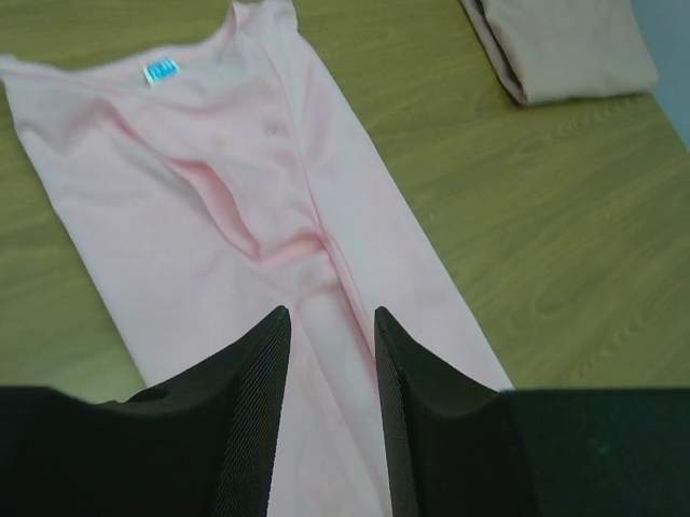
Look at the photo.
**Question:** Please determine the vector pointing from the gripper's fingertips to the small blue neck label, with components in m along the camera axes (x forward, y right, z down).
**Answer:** (0.175, -0.136, -0.169)

